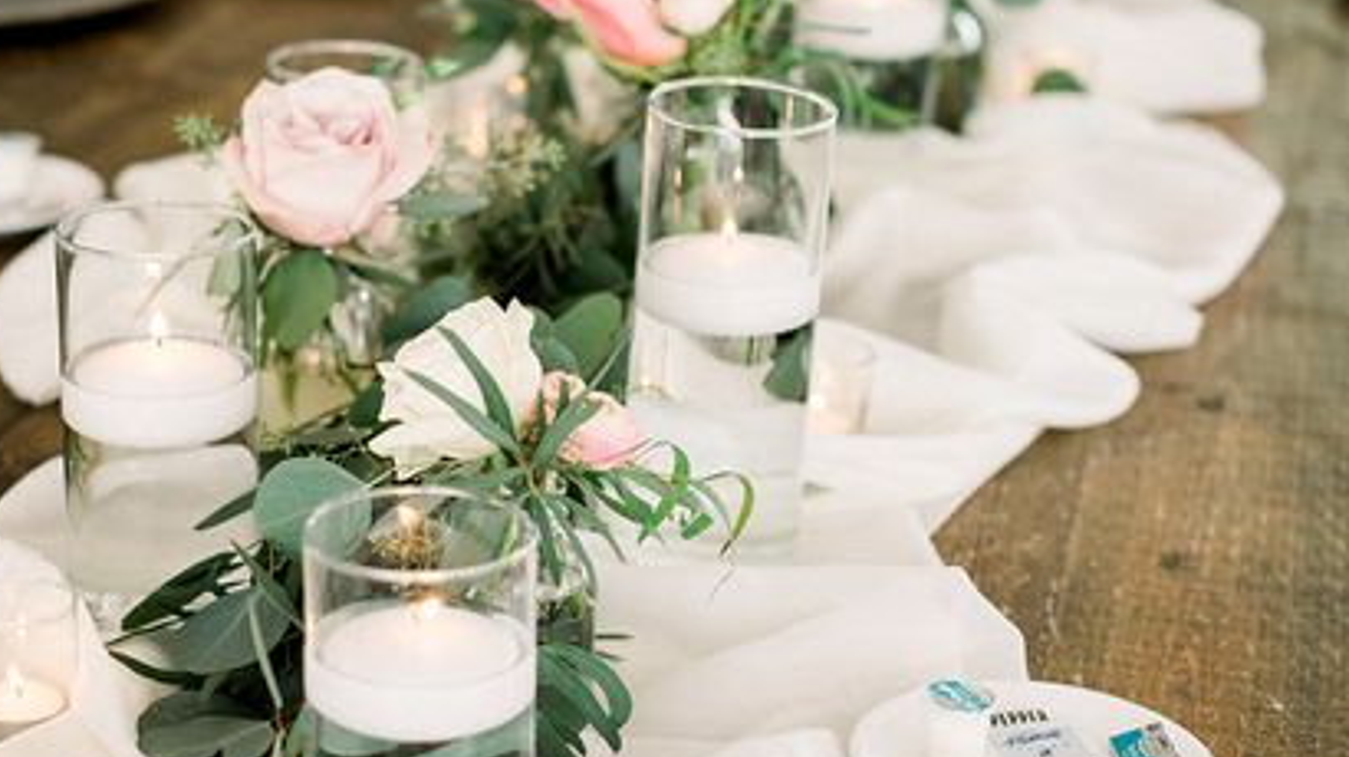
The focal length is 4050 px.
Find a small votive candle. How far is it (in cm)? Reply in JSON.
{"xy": [14, 653], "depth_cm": 153.8}
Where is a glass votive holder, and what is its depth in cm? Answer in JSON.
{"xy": [732, 284], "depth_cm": 170.8}
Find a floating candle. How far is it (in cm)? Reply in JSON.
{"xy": [419, 669], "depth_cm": 135.6}
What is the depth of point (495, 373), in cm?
146.6
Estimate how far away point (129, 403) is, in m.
1.607
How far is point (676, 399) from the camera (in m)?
1.724
